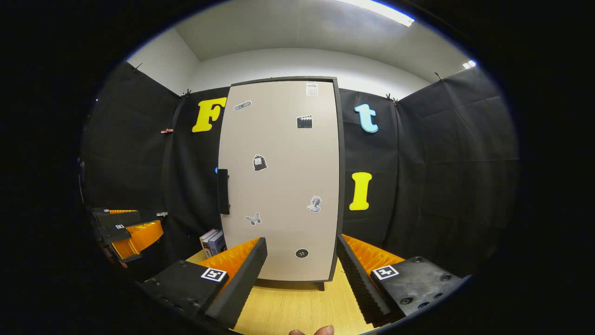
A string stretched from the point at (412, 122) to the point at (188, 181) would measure 1642 mm.
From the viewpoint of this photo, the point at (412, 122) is 771 mm away.
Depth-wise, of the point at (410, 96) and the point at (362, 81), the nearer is the point at (410, 96).
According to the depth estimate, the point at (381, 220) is 950 mm from the camera.
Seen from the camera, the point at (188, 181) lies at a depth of 846 mm.
